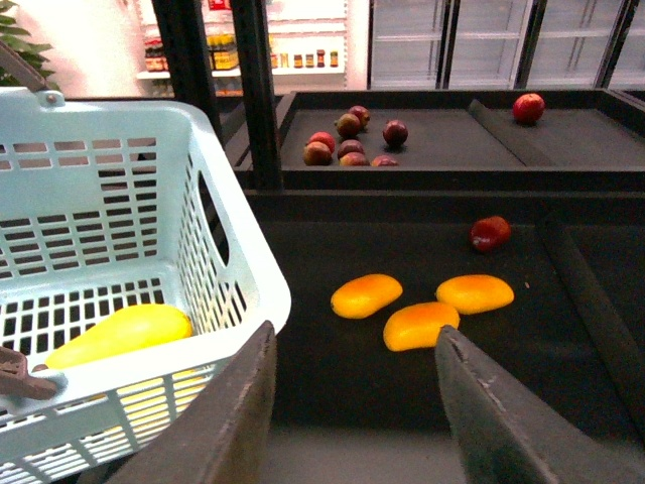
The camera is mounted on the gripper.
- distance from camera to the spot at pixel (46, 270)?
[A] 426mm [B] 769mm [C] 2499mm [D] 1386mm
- [A]
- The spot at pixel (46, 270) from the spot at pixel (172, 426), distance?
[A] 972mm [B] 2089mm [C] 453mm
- [C]
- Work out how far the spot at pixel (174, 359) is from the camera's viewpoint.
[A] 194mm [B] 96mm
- [A]
